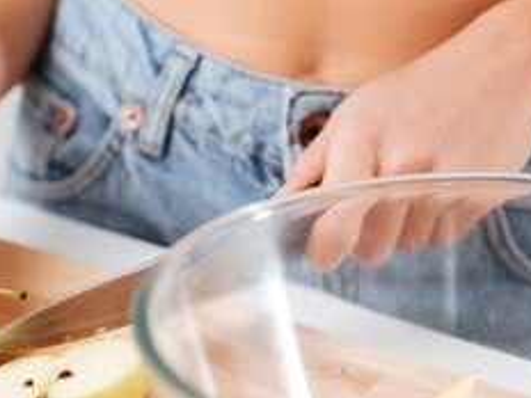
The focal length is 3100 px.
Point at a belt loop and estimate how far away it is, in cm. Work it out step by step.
Position in the image: (165, 99)
Edge pixels: (145, 154), (186, 46)
Size in the image = √((186 - 145)² + (154 - 46)²) = 116 px
Actual size ≈ 5.7 cm
Distance = focal length × actual size / size in the image = 3100 × 5.7 / 116 = 152.3 cm
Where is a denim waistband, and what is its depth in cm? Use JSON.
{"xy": [227, 83], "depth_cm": 151.3}
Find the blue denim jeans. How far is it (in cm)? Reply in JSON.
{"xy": [243, 142], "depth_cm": 150.9}
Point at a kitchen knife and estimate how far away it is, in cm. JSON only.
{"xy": [72, 316], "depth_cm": 134.9}
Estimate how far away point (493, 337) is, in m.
1.339
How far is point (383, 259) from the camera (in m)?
1.273
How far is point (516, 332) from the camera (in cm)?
133.7
